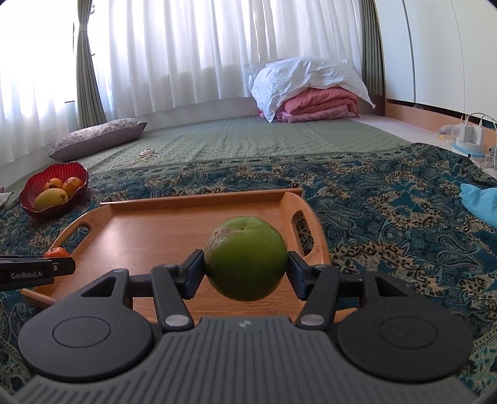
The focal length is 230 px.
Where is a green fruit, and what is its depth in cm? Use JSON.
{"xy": [245, 255], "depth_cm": 11.7}
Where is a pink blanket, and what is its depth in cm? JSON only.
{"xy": [314, 104], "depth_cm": 120.4}
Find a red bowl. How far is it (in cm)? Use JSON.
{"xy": [61, 171], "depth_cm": 52.0}
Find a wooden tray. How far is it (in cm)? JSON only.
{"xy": [140, 235], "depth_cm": 31.8}
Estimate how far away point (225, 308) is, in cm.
19.9
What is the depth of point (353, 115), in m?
1.269
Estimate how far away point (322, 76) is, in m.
1.200
